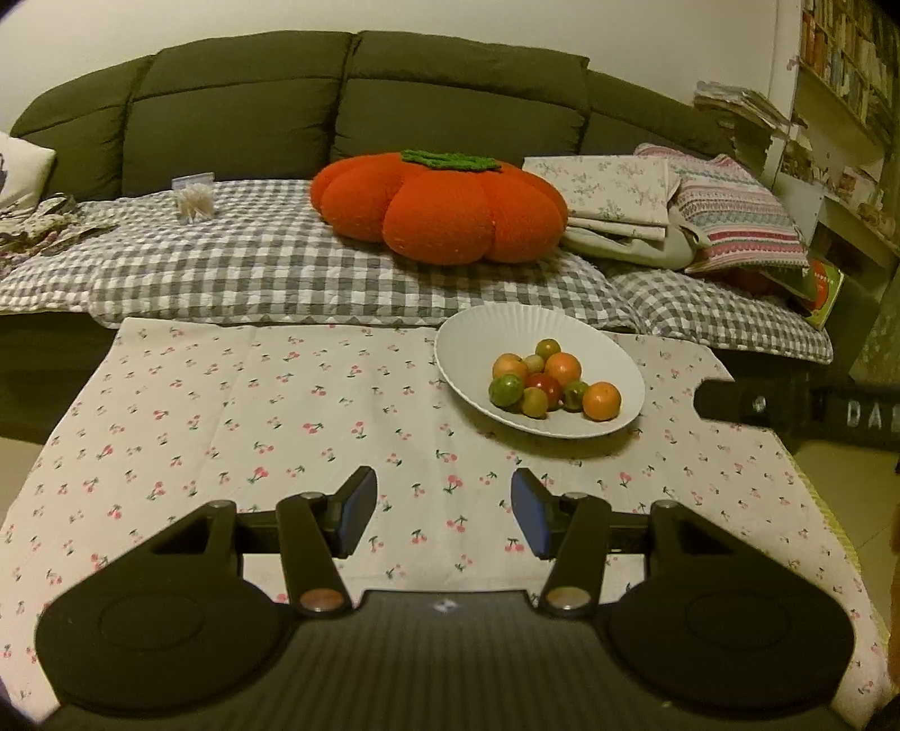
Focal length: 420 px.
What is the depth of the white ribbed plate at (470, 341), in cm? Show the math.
Real span ≈ 20.9 cm
Edges: (435, 341), (643, 400)
Apparent span = √((643 − 435)² + (400 − 341)²) = 216 px
Distance = focal length × real span / apparent span = 420 × 20.9 / 216 = 40.6 cm
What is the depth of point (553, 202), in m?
0.51
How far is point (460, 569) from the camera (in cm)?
25.7
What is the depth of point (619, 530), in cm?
9.0
